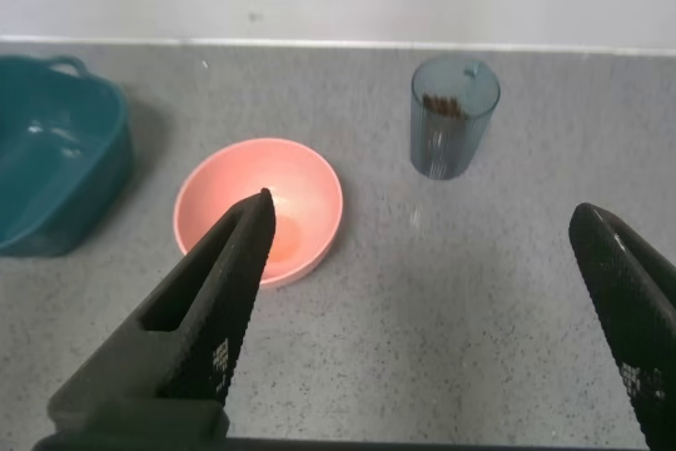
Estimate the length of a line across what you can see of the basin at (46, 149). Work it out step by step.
Physical size ≈ 21.0 cm
Opposite edges: (61, 57), (61, 254)
Size in pixels = 254 - 57 = 197 px
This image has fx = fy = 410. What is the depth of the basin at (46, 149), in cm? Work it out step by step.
Depth = focal length · physical size / size in pixels = 410 · 21.0 / 197 = 43.7 cm
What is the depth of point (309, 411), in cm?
34.9
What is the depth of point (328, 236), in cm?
35.0
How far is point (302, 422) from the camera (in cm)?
34.5
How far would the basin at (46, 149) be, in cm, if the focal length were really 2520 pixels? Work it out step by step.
Depth = focal length · physical size / size in pixels = 2520 · 21.0 / 197 = 268.6 cm
